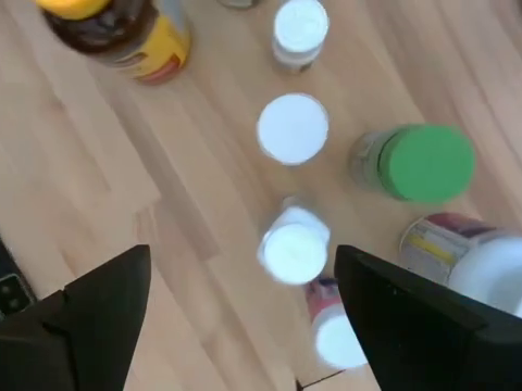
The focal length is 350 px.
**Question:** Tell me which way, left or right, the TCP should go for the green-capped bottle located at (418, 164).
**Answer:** right

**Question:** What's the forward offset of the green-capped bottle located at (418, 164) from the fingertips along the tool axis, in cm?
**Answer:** roughly 9.2 centimetres

